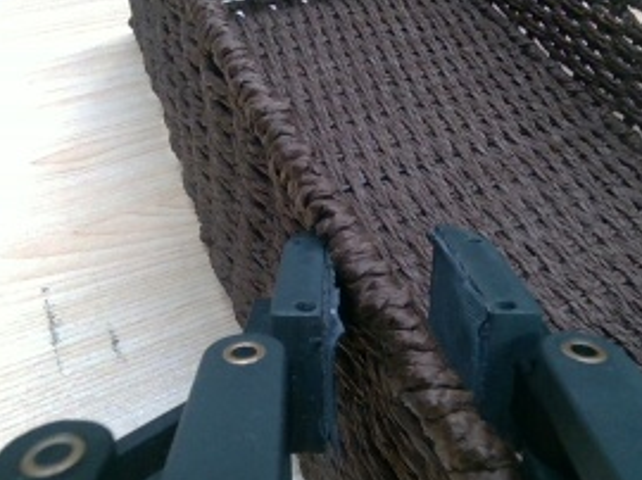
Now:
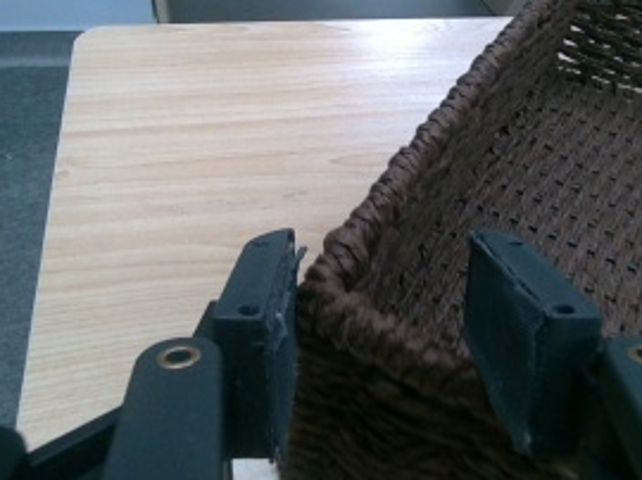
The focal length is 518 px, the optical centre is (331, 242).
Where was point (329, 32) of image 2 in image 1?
[44, 3]
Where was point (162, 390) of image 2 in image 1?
on the gripper
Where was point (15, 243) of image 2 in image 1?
out of view
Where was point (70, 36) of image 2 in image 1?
out of view
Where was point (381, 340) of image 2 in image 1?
moved
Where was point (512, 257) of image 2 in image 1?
on the gripper
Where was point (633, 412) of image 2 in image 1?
on the gripper
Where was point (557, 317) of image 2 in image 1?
on the gripper
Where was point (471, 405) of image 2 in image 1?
on the gripper
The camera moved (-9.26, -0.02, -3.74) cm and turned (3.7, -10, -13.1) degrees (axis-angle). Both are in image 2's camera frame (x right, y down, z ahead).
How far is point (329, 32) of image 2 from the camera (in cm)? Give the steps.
Same point in image 1: (44, 3)
Lens distortion: small
Without the rotation = (44, 3) rotated by (-3.7, 10, 13.1) degrees = (209, 13)
Parallax in x = 209 - 329 = -120 px
Pixels from centre = 209 - 331 = -122 px
Depth = (focal length * move right - pixels from centre * move ahead) / parallax = (518 * (-9.26) - (-122) * (-3.74)) / (-120) = (-4796.68 - 456.28) / (-120) = -5252.96 / (-120) = 43.8 cm
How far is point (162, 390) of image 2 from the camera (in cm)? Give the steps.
Same point in image 1: it moves with the camera, so can't triangulate
Estimated depth ≈ 6.2 cm
